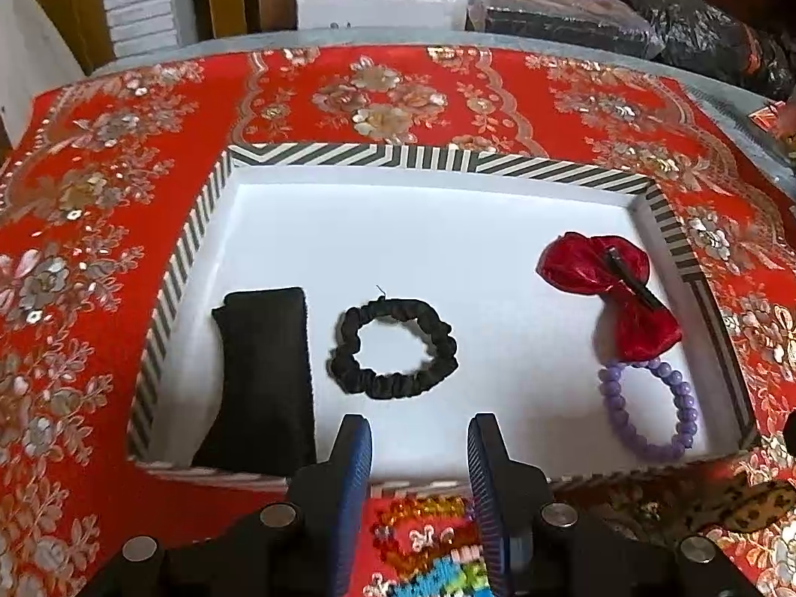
Which border of the image, left or right, is farther from the black pouch seen at (260, 430)?
Answer: Right
In a 1x2 grid whose cells are indexed by decreasing x, which cell contains the black pouch seen at (260, 430), column 0 or column 1?
Answer: Column 1
